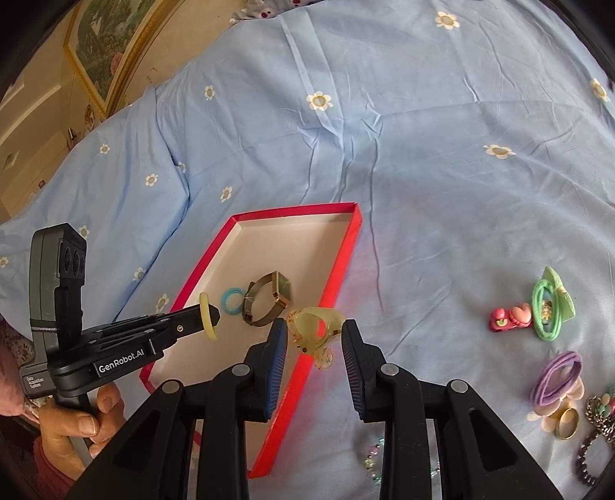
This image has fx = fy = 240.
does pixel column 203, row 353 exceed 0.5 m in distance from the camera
no
